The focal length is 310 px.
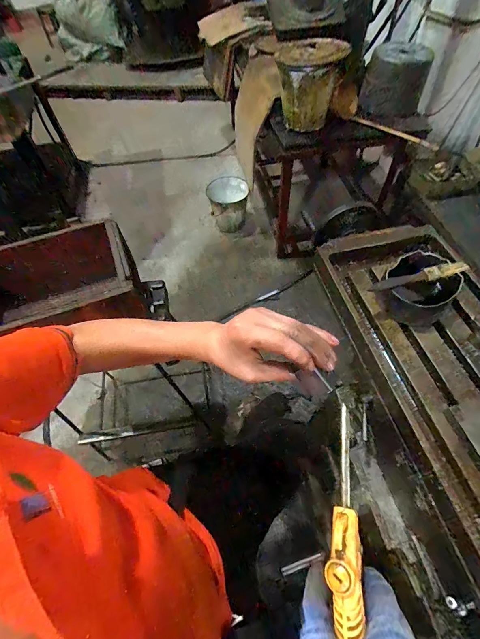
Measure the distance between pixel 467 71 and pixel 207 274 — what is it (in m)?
1.696

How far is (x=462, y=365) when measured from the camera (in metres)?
0.456

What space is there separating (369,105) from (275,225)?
2.206ft

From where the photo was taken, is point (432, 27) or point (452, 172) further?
point (432, 27)

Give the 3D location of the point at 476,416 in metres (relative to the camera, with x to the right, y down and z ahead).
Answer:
(0.302, 0.123, 0.396)

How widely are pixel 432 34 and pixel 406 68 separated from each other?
2.405ft

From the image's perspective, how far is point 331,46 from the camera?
1.075 m

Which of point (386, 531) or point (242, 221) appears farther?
point (242, 221)

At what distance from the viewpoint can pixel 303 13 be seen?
4.085ft

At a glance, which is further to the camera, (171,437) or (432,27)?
(432,27)

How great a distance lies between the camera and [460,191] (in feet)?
4.355

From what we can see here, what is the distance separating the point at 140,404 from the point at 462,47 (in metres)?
2.350

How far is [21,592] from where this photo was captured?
15.2cm

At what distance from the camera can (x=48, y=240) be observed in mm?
701

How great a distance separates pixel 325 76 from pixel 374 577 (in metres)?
1.408

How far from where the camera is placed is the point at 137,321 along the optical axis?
1.257ft

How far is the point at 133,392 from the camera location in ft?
4.580

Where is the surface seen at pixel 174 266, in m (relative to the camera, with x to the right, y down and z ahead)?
(-0.400, -0.324, 1.895)

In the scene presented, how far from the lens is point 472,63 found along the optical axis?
153.7 centimetres

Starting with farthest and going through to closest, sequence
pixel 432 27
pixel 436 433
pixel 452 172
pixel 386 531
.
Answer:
pixel 432 27
pixel 452 172
pixel 386 531
pixel 436 433

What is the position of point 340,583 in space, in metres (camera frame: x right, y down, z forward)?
(0.067, 0.176, 0.206)

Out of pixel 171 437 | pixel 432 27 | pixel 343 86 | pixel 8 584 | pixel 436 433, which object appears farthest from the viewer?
pixel 432 27

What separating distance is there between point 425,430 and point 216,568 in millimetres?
343
